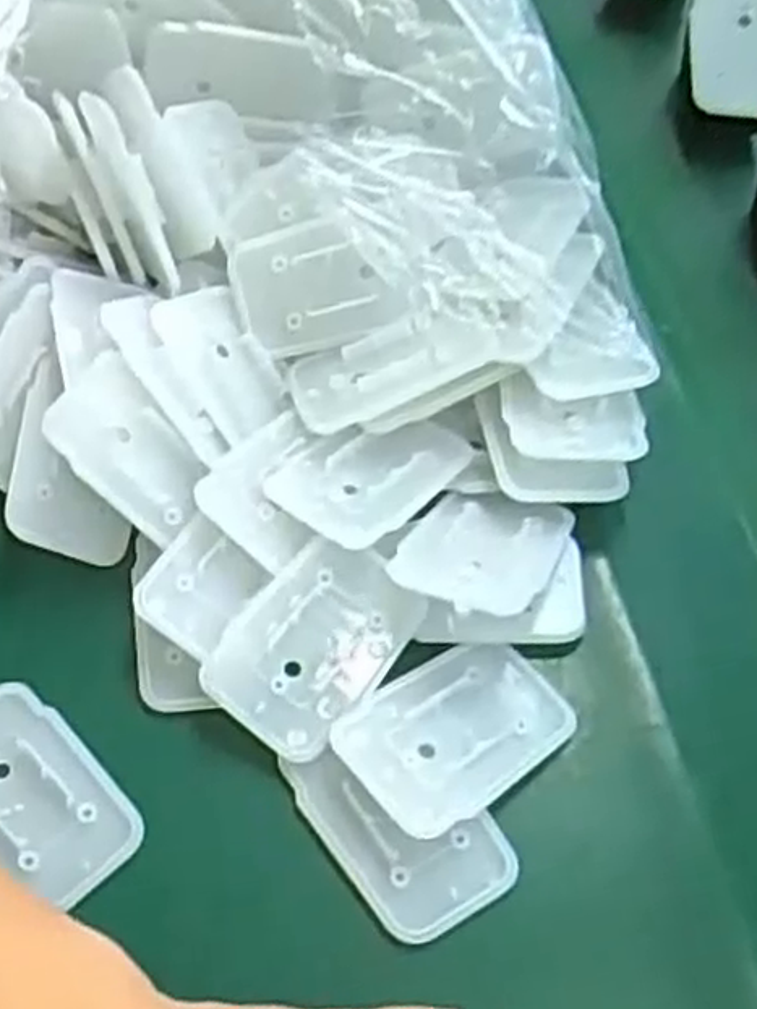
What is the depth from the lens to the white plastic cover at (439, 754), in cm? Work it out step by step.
Opposite edges: (371, 797), (533, 665)
True size across the line of sight ≈ 6.1 cm
Size in the image = √((533 - 371)² + (797 - 665)²) = 209 px
Focal length ≈ 1140 px
Depth = focal length · true size / size in the image = 1140 · 6.1 / 209 = 33.3 cm
